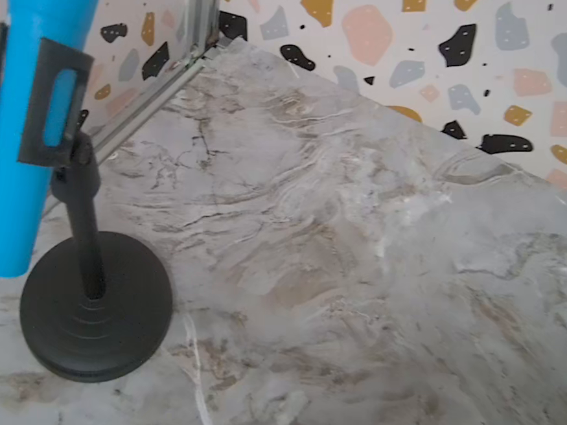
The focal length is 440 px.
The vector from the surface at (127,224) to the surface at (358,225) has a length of 21.3 centimetres.
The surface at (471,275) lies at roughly 42.3 centimetres from the camera.
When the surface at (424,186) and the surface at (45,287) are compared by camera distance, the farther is the surface at (424,186).
